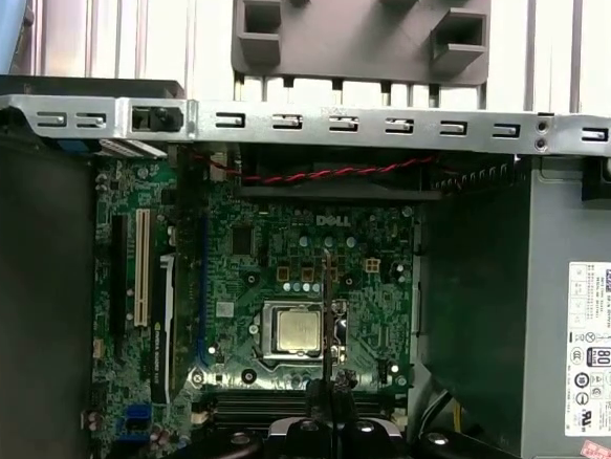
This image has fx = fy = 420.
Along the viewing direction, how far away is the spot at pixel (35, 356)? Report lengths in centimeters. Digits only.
23.1
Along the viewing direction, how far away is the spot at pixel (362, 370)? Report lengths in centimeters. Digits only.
32.4
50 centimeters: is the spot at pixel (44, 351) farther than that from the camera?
No
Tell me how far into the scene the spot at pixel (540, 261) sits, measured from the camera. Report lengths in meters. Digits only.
0.183
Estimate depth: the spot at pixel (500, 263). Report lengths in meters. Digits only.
0.208
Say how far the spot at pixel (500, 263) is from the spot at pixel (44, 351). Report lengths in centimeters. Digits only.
26.1
